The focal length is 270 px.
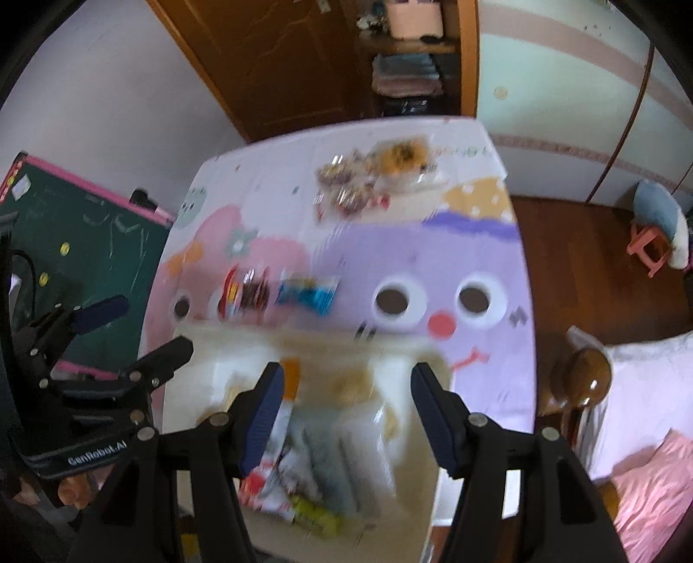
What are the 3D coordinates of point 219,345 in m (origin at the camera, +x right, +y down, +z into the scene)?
(-0.184, 0.068, 0.347)

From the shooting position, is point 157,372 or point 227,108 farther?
point 227,108

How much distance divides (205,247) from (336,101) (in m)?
1.264

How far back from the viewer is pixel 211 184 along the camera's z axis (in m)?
0.504

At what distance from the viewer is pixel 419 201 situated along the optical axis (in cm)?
35.3

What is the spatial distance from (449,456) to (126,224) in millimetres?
874

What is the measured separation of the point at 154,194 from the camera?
0.878 m

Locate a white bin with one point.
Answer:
(433, 364)

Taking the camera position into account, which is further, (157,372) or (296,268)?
(296,268)

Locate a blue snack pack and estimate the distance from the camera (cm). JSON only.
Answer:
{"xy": [310, 295], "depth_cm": 32.7}

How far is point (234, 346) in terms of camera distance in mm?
345

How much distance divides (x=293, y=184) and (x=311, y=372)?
31.7cm

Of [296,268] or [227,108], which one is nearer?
[296,268]

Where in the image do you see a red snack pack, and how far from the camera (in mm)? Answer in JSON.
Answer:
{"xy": [247, 292], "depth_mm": 350}

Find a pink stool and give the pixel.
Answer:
(650, 251)

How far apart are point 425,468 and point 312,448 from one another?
4.90 inches

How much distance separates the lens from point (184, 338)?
0.445 feet

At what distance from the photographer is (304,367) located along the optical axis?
306 millimetres

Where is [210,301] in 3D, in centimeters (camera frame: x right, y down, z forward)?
(-22.1, 0.5, 38.8)

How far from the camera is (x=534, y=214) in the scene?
98.2 centimetres

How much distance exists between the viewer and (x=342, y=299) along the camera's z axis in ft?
1.093

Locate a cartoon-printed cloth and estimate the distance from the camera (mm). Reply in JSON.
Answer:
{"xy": [433, 260], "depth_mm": 320}

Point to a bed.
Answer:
(641,433)
